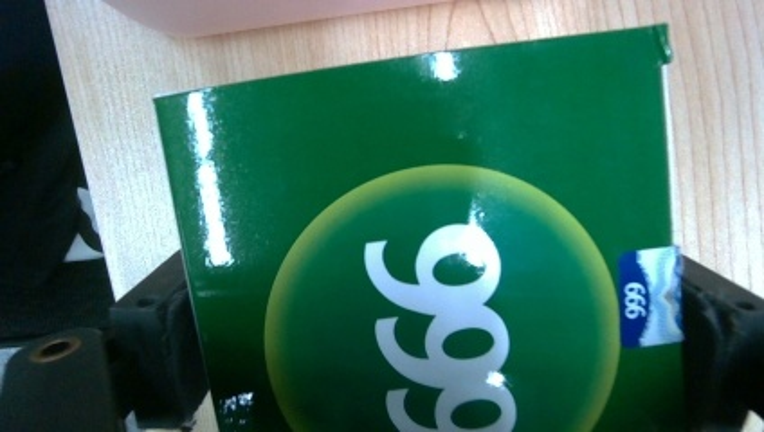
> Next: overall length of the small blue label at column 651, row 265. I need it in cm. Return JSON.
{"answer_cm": 1.5}
